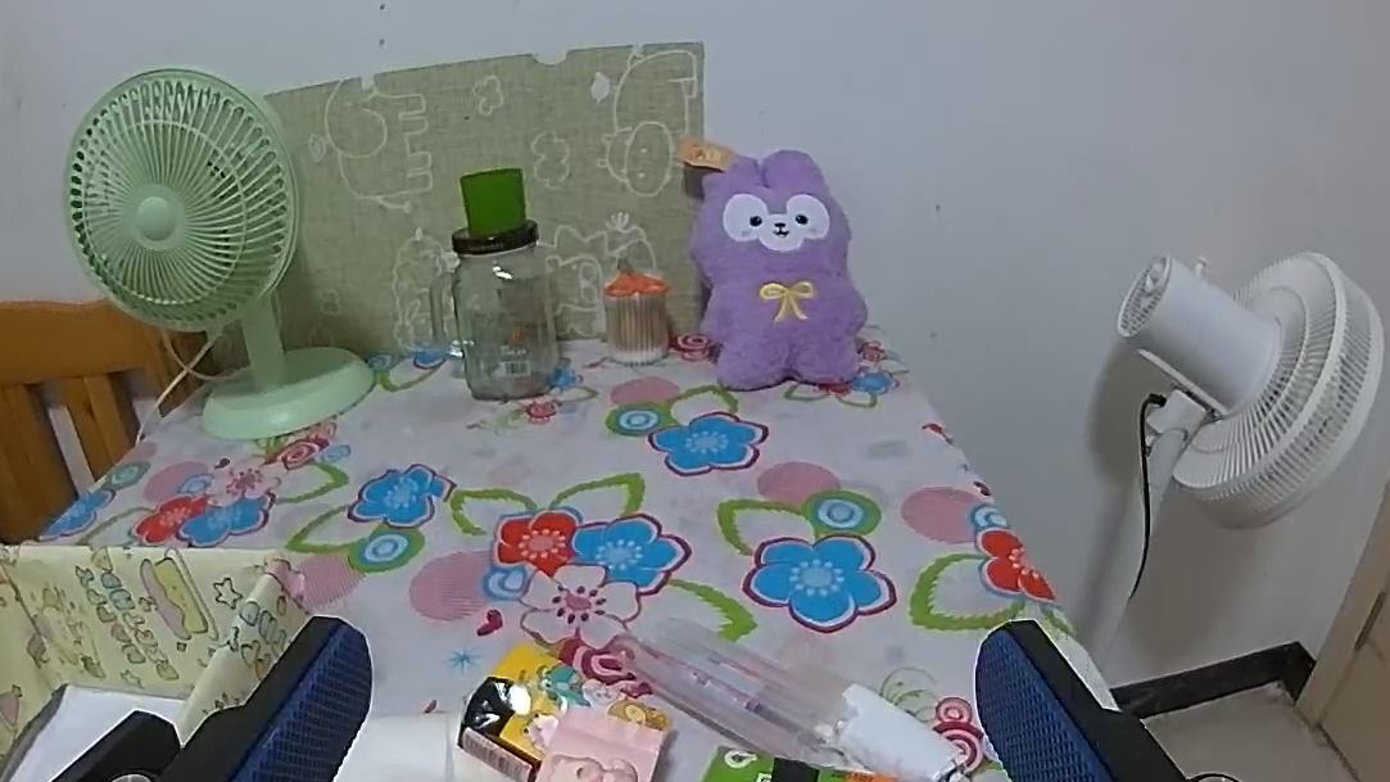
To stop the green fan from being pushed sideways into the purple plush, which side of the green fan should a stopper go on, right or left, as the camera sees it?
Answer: right
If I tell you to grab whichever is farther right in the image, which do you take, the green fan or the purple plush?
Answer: the purple plush
